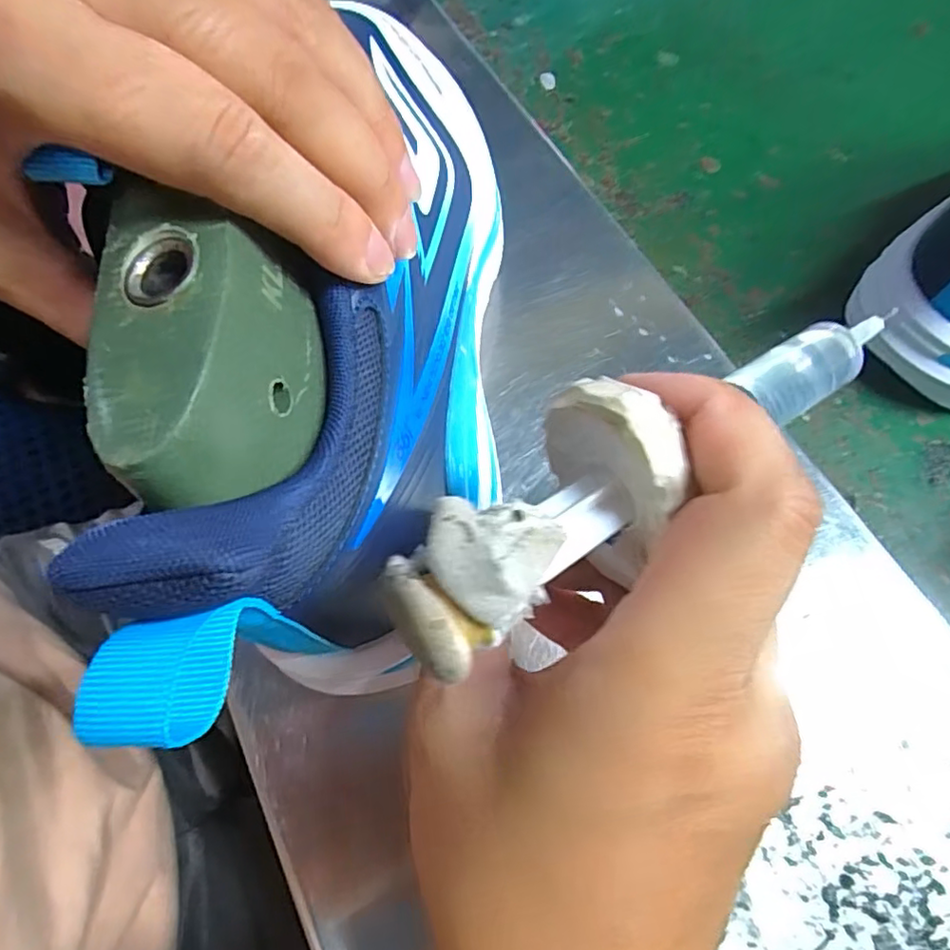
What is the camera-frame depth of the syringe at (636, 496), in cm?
12.6
